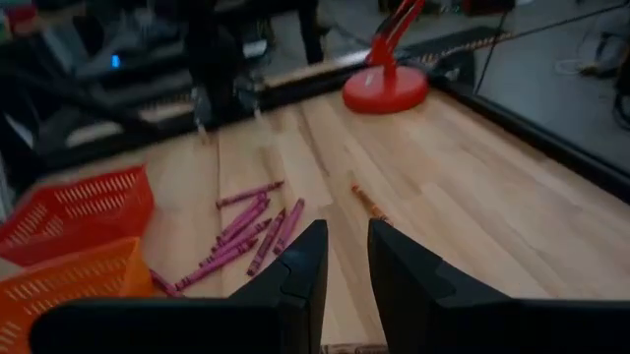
Are my finger tips less than 0.2 m off from the maroon-purple crayon at (293, 215)?
1. No
2. Yes
Answer: 1. No
